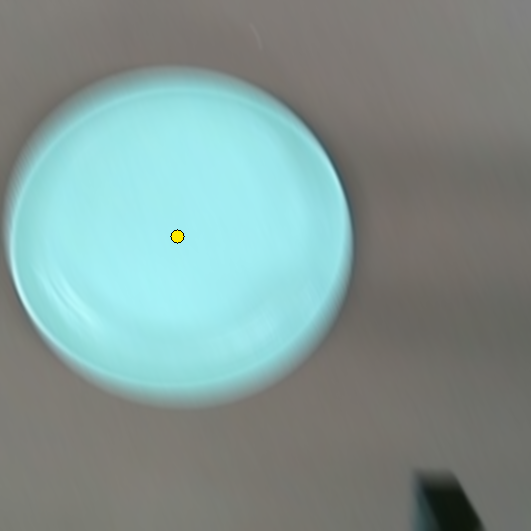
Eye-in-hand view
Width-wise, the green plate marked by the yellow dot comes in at 8 in.
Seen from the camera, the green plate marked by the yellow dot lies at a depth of 21 in.
